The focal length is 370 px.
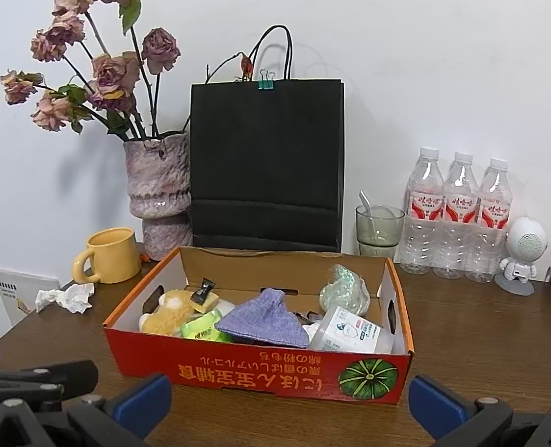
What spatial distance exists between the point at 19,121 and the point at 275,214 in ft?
2.73

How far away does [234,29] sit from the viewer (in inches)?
24.61

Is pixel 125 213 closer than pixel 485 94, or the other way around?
pixel 485 94

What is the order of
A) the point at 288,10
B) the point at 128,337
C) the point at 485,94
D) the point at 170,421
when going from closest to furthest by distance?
1. the point at 170,421
2. the point at 128,337
3. the point at 485,94
4. the point at 288,10

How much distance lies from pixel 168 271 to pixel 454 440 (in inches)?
19.99

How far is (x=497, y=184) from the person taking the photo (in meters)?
0.55

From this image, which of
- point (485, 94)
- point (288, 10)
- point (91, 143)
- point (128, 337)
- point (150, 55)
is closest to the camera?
point (128, 337)

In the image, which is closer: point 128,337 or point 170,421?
point 170,421

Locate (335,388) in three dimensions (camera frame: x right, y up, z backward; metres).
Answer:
(0.060, -0.164, -0.335)

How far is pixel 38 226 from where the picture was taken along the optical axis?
93.1 centimetres

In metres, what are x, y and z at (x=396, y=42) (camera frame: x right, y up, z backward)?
(0.203, 0.326, -0.560)

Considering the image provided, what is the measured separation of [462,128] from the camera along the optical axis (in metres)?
0.57

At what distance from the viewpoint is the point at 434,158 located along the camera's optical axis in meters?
0.57

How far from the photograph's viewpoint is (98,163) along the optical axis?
31.64 inches

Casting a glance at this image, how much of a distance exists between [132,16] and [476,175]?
0.61 m

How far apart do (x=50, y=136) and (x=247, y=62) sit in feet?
1.96

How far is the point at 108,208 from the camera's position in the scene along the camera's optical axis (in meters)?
0.83

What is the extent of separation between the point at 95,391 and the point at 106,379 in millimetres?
24

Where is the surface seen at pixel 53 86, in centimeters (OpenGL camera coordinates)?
(-56.6, 37.9, -77.0)

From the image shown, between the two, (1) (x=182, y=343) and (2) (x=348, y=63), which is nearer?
(1) (x=182, y=343)

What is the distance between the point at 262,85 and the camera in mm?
555

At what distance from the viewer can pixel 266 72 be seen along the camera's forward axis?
0.64 metres

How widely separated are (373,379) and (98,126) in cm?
78.6
